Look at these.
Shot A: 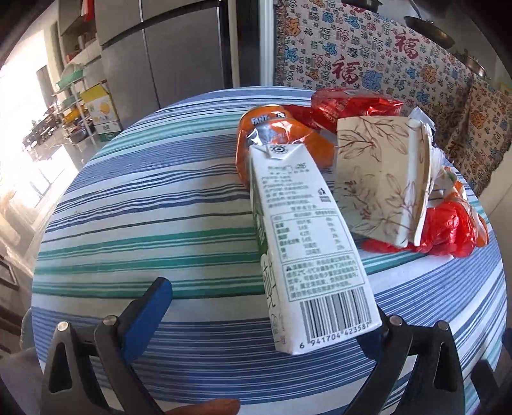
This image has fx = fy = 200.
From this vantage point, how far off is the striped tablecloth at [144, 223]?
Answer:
About 14.2 centimetres.
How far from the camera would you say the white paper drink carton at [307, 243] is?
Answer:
About 7.8 centimetres.
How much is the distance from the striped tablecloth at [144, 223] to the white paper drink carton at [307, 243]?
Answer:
About 12.8 centimetres.
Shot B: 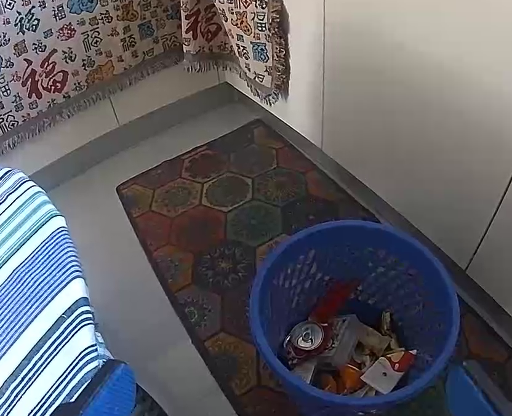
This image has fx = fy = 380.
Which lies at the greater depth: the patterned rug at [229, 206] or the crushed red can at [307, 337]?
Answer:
The patterned rug.
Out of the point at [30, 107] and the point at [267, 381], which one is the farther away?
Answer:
The point at [30, 107].
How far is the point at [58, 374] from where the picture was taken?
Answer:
About 17.7 centimetres.
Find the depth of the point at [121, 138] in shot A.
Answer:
About 23.4 centimetres.
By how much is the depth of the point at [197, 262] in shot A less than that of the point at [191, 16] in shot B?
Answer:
72.9 centimetres.
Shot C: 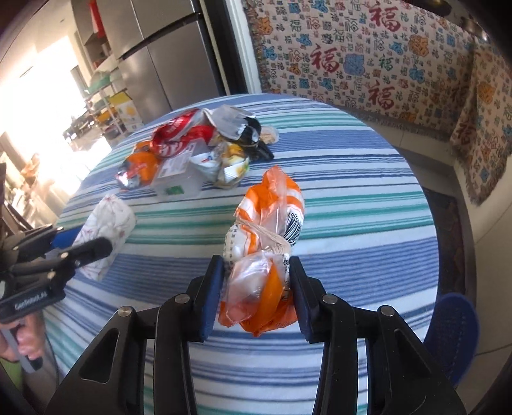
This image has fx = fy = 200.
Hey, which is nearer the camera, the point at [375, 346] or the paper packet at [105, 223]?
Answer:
The point at [375, 346].
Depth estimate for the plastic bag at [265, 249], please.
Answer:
About 11.9 centimetres.
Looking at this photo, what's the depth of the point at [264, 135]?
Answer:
About 25.8 centimetres.
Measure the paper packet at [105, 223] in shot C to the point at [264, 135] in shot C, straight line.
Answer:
About 22.0 centimetres.
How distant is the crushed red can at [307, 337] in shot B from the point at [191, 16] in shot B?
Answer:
About 78.3 centimetres.
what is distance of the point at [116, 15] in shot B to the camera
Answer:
About 80.7 centimetres.
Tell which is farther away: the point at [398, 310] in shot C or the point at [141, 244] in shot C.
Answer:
The point at [141, 244] in shot C.
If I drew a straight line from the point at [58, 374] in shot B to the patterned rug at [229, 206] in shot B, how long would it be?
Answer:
About 72.8 centimetres.
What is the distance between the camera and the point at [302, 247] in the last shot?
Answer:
About 17.6 centimetres.
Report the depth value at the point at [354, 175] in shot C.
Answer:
About 21.5 centimetres.
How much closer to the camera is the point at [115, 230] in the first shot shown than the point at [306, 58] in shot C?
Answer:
46.5 centimetres.
